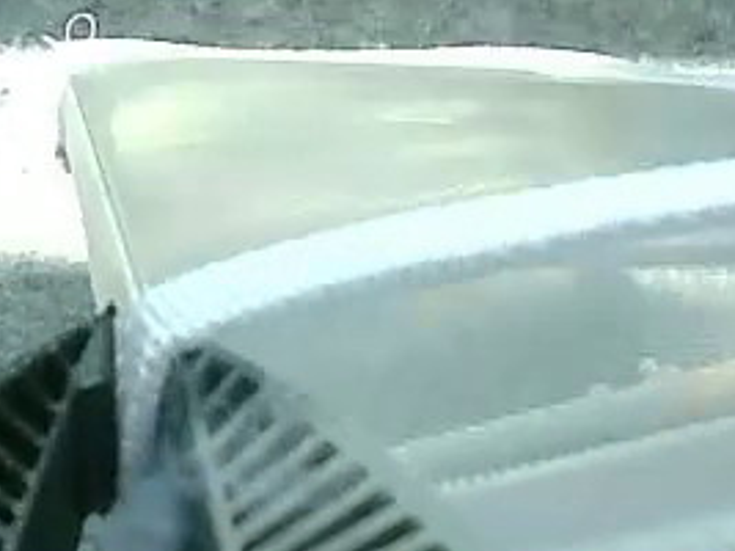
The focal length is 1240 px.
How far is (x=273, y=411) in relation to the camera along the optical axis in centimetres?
11.6

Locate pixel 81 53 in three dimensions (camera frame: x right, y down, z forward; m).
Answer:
(-0.075, -0.058, 0.318)

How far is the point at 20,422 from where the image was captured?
0.12 metres

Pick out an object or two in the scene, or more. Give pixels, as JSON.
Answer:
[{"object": "pouch", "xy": [535, 235]}]

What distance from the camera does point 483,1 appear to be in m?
0.35

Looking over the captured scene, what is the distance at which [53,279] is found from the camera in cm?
28.8

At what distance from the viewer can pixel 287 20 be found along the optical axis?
33.4cm

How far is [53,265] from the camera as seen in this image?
0.29m

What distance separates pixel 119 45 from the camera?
0.32 m

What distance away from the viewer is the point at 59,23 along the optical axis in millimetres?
322
